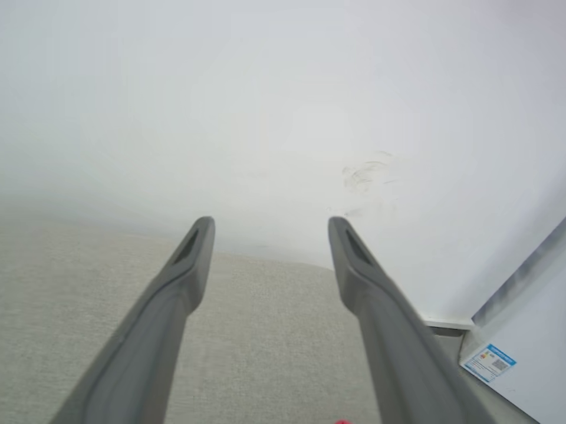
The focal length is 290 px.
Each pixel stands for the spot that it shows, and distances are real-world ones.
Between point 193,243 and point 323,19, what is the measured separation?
465mm

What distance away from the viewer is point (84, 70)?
1.399 feet

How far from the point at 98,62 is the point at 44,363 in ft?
1.378

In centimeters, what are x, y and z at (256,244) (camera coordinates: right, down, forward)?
(-5.9, 7.2, 63.7)

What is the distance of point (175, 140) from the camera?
0.501 meters

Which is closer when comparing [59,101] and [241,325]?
[241,325]

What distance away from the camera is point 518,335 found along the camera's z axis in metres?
0.713

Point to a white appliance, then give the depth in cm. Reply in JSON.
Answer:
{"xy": [557, 353], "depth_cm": 68.1}

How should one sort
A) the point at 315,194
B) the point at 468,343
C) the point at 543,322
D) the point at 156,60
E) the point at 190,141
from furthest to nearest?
the point at 468,343 → the point at 543,322 → the point at 315,194 → the point at 190,141 → the point at 156,60

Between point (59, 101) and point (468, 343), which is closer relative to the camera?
point (59, 101)

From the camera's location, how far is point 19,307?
266 mm

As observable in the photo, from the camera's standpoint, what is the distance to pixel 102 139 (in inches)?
19.04

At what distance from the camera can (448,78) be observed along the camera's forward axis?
501 mm

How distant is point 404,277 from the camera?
740 mm

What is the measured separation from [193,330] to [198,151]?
32.1 centimetres

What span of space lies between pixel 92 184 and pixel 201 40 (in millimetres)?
331

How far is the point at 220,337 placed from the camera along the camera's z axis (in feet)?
1.018

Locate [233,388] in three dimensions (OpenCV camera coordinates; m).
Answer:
(-0.047, 0.168, 0.270)
